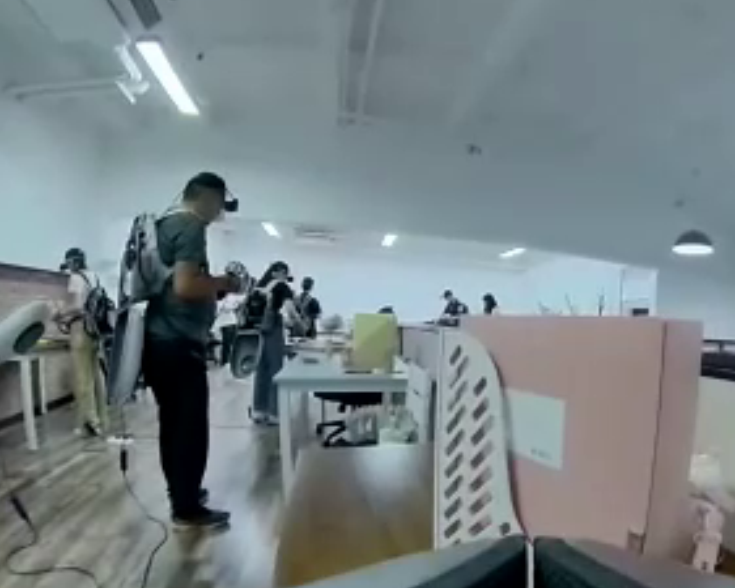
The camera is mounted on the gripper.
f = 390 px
- Checking: how far is the folder at x=600, y=448 from my camera right now?
[A] 0.7 ft
[B] 0.5 ft
- A
- What's the distance from my viewpoint to point x=636, y=398?
[A] 0.6 ft
[B] 1.4 ft
- A
- Checking: how far is point x=540, y=6 from my camera right now?
[A] 8.5 ft
[B] 18.0 ft
[C] 12.4 ft
- A
